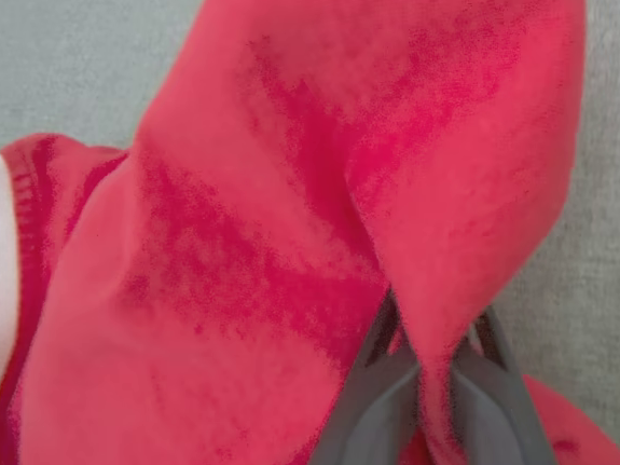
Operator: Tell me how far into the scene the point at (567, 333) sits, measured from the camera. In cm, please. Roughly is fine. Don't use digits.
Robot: Twelve centimetres
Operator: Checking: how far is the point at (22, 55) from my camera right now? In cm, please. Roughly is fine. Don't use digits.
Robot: Thirty-one centimetres
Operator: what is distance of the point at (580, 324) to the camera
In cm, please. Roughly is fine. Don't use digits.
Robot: Twelve centimetres
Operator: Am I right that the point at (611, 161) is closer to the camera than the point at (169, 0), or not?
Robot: Yes
